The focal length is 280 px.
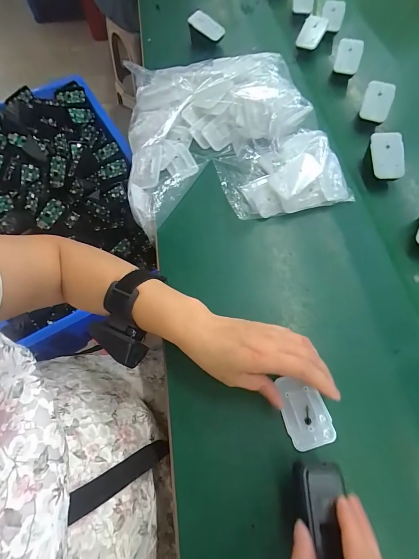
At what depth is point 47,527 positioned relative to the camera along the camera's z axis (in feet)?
0.634

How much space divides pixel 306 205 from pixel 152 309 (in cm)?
25.1

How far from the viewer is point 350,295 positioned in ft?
1.126

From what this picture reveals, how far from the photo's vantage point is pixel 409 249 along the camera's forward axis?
1.213ft

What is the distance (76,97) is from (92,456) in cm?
72.8

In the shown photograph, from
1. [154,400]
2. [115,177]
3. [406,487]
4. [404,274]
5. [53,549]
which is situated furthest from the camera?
[115,177]

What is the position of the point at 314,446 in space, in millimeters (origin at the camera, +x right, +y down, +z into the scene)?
(103, 164, 278)

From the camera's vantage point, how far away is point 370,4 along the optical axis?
67.9 centimetres

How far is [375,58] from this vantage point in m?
0.786

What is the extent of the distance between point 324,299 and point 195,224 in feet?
0.653

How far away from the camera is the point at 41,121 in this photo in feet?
2.040

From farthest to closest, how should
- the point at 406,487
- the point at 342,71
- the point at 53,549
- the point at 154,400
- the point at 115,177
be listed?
1. the point at 115,177
2. the point at 342,71
3. the point at 154,400
4. the point at 406,487
5. the point at 53,549

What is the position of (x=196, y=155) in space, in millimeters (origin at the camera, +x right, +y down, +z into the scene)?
(-20, -195, 447)

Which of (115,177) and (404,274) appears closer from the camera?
(404,274)

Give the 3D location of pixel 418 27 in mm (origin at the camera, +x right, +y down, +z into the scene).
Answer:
(520, -626, 705)

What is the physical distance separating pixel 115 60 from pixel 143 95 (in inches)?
40.61

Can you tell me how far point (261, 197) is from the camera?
0.387 metres

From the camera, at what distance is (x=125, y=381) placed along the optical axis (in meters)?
0.414

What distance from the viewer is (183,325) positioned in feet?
0.907

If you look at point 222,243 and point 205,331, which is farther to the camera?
point 222,243

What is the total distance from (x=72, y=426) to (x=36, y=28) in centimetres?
209.5

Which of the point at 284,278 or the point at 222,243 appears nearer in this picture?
the point at 284,278

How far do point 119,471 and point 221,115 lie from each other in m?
0.487
